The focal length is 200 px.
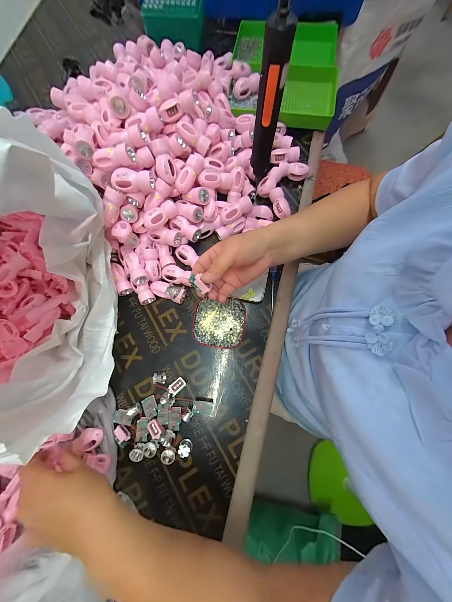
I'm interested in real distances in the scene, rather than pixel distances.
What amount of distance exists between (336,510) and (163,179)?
136.6cm

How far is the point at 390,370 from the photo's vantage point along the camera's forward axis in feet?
0.629

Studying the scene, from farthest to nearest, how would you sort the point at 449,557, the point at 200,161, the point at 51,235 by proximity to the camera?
1. the point at 200,161
2. the point at 51,235
3. the point at 449,557

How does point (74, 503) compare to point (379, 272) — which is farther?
point (74, 503)

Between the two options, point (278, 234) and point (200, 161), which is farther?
point (200, 161)

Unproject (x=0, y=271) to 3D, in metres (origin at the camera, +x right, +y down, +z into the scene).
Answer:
(-0.379, -0.049, 0.343)

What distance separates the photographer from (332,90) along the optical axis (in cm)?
56.1

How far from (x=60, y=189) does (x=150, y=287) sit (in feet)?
0.639

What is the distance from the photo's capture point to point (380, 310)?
205 mm

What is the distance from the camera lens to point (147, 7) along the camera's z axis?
455mm

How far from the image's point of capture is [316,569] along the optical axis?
0.225 meters

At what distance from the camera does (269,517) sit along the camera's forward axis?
79.7 cm

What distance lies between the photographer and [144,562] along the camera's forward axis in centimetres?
21.4

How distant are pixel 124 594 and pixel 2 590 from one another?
19.9 centimetres

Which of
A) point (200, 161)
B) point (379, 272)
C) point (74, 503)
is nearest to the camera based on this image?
point (379, 272)

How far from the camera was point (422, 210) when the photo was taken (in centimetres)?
19.5

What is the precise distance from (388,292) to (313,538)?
3.233ft

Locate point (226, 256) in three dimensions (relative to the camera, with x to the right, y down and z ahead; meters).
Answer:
(0.000, -0.063, 0.290)

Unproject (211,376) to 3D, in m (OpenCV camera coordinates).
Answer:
(-0.027, 0.143, 0.386)

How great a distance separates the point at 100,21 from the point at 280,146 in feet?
2.408

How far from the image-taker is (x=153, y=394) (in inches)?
14.98

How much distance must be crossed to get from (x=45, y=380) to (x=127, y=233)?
254mm

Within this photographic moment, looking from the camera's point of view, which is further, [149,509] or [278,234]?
[149,509]
